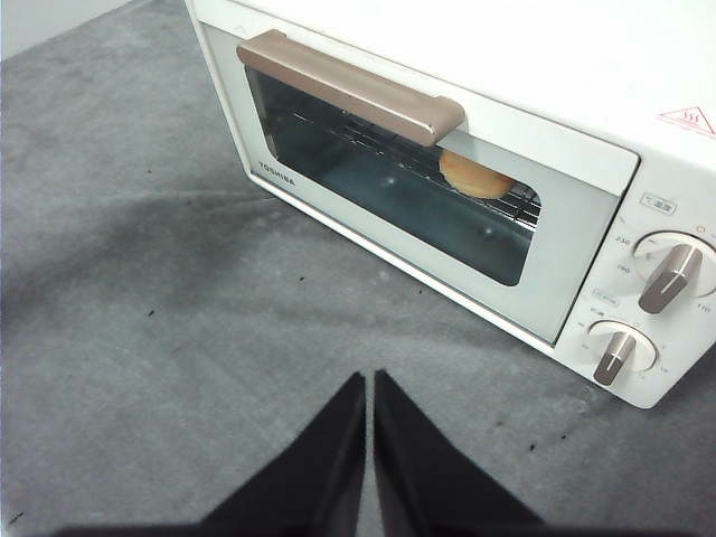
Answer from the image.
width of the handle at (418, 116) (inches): 0.9
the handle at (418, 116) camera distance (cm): 23.1
